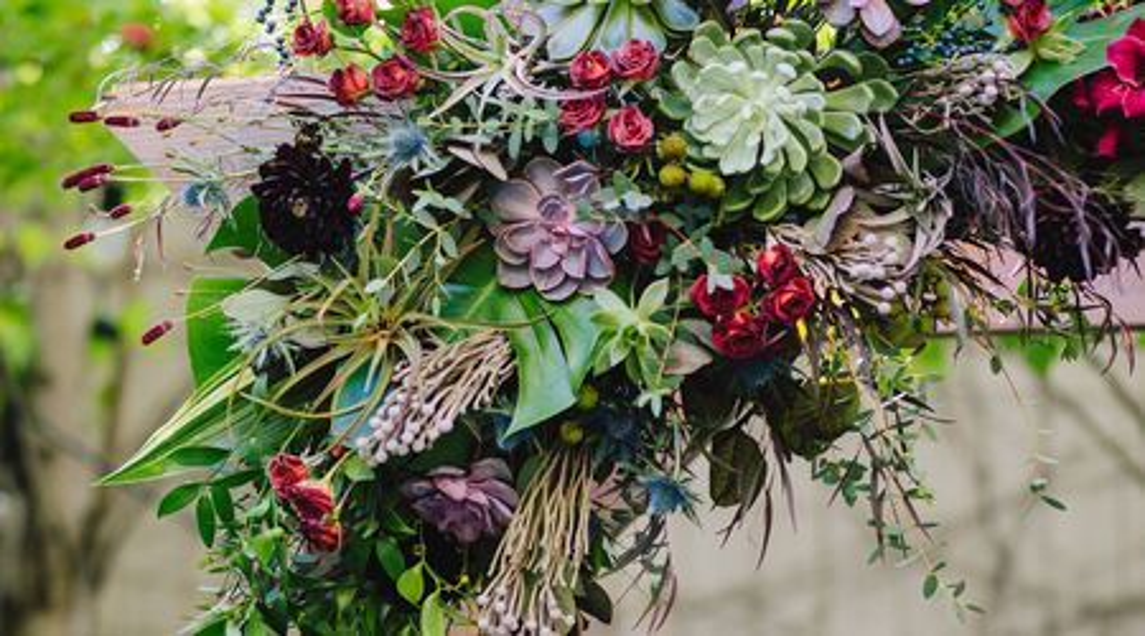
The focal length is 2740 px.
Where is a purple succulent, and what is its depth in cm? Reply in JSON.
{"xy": [553, 232], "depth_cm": 192.0}
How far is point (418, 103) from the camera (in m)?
1.963
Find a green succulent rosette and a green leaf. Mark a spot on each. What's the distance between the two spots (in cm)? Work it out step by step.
Green succulent rosette: pixel (774, 113), depth ≈ 187.2 cm
Green leaf: pixel (527, 337), depth ≈ 192.1 cm
Gap across the image ≈ 22.8 cm
Depth gap = 192.1 − 187.2 = 4.9 cm
Distance = √(gap across the image² + depth gap²) = √(22.8² + 4.9²) = 23.3 cm
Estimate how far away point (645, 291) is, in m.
1.913
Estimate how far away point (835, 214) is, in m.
1.899
